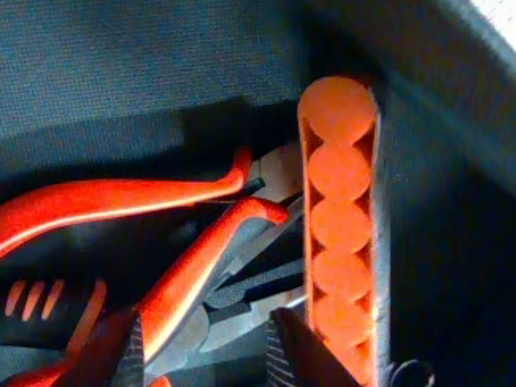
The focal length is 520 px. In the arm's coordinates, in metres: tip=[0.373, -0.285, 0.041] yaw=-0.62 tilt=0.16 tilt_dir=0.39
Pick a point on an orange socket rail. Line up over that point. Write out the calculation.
Orange socket rail: at (340, 118)
Going straight down, the gripper lands at: (195, 261)
Error right in the image ≈ 0.028 m
Error up in the image ≈ 0.036 m
Image right, in the arm's axes = (cos(yaw), sin(yaw)) = (cos(-0.62), sin(-0.62)) = (0.814, -0.581)
Image up, in the arm's axes = (-sin(yaw), cos(yaw)) = (0.581, 0.814)
Move = error right × image right + error up × image up = 0.028 × (0.814, -0.581) + 0.036 × (0.581, 0.814) = (0.044, 0.013) m
Goal = tip + move = (0.373, -0.285) + (0.044, 0.013) = (0.417, -0.272) m
Distance to move = √(0.044² + 0.013²) = 0.046 m
Lined up before moving (within 0.02 m)? 0.046 ≥ 0.02, so no
